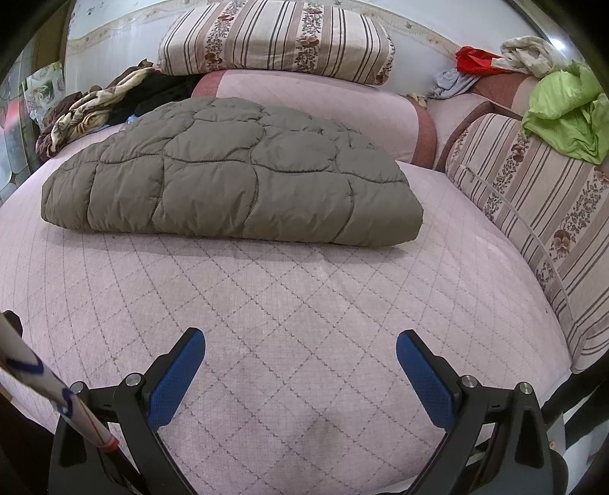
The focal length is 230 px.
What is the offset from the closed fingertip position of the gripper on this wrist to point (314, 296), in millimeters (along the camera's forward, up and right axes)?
(87, 6, 11)

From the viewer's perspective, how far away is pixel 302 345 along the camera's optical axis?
0.579ft

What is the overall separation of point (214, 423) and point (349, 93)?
77.2 cm

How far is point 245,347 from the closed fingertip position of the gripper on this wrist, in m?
0.063

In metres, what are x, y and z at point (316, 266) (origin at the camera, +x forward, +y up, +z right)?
(0.246, -0.004, 0.016)

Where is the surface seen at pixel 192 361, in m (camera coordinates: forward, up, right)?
(0.092, -0.045, -0.050)

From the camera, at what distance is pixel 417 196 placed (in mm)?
446

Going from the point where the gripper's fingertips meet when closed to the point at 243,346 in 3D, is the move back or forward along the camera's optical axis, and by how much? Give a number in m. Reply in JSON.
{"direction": "forward", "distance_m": 0.037}

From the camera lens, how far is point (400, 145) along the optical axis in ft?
2.036

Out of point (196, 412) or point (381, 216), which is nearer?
point (196, 412)

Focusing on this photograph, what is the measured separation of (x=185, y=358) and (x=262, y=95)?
0.676 meters

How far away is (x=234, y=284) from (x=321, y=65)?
0.697 m

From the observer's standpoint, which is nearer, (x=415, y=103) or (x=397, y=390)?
(x=397, y=390)

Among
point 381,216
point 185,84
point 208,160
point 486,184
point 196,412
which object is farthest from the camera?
point 185,84

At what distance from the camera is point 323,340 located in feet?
0.599

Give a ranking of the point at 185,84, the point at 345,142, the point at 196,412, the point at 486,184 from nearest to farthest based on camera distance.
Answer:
the point at 196,412
the point at 345,142
the point at 486,184
the point at 185,84

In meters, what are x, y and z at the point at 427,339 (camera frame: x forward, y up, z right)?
(0.197, -0.075, 0.124)

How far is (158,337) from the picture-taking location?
0.154 metres

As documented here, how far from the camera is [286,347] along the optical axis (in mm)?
172

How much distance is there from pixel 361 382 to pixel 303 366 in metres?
0.047

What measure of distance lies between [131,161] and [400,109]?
0.738 m

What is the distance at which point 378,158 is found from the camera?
278 millimetres

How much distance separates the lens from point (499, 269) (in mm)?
313

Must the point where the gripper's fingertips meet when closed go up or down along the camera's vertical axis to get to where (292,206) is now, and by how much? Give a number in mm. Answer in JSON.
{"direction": "up", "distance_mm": 90}

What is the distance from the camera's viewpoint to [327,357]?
17.3 centimetres

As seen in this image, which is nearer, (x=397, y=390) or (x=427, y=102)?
(x=397, y=390)

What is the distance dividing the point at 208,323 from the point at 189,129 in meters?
0.223
